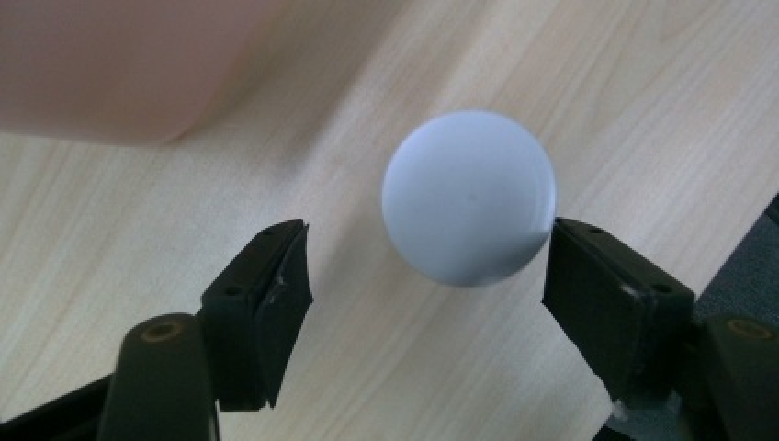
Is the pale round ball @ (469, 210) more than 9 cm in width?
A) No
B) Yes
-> A
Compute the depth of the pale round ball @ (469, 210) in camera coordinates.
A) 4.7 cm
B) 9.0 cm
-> B
